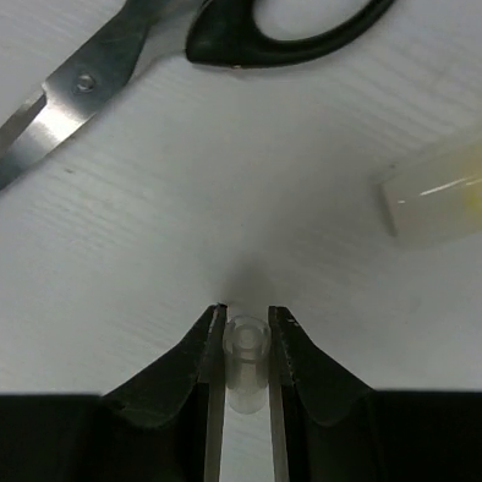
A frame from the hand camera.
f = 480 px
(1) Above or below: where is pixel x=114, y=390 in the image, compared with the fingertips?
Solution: Below
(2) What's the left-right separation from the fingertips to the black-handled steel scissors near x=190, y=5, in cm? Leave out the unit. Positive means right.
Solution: -1.4
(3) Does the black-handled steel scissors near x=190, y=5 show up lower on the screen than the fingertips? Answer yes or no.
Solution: No
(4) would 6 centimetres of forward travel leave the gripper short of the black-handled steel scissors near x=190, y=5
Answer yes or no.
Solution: No
